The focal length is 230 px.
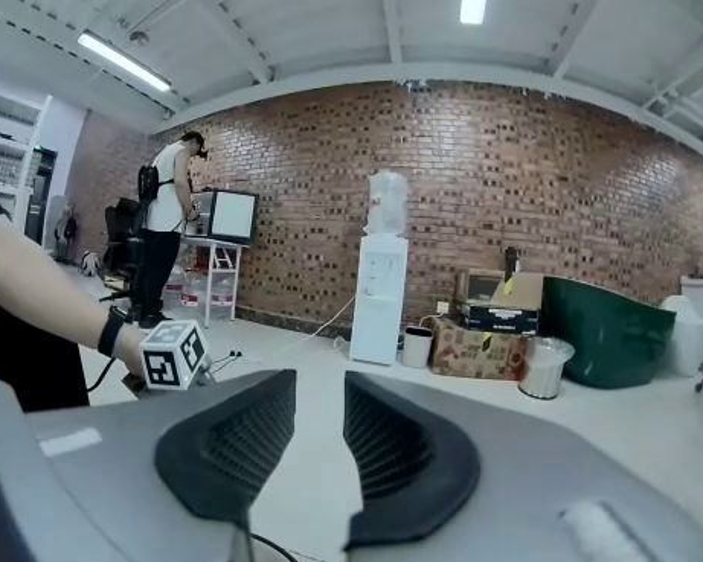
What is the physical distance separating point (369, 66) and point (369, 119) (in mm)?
673

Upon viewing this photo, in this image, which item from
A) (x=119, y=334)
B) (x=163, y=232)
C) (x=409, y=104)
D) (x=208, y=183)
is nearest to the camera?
(x=119, y=334)

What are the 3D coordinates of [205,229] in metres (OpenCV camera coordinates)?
(-1.330, -0.463, 1.808)

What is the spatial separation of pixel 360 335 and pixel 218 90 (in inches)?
128.29

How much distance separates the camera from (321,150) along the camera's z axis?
1.892 meters

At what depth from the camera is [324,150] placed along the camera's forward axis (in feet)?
6.193

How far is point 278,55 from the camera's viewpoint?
170.8 cm

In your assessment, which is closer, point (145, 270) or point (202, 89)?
point (145, 270)

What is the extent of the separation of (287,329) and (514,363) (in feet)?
5.855

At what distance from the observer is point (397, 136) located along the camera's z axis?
1756 mm

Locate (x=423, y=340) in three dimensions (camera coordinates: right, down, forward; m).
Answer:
(0.471, 0.390, 1.485)

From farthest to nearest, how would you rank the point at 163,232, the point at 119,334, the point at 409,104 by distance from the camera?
the point at 409,104, the point at 163,232, the point at 119,334

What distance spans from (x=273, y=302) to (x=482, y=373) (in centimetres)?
176.9

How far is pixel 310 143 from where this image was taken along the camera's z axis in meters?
1.909

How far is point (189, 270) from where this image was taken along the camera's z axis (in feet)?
6.128

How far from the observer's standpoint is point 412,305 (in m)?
1.837

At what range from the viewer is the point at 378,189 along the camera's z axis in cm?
144.6

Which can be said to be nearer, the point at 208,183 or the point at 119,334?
the point at 119,334

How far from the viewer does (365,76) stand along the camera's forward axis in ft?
5.762

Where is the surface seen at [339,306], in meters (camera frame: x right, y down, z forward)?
(-0.102, 0.221, 1.954)

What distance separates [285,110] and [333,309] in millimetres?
2063

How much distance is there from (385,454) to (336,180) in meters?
2.043

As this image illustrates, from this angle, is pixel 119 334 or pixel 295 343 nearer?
pixel 119 334
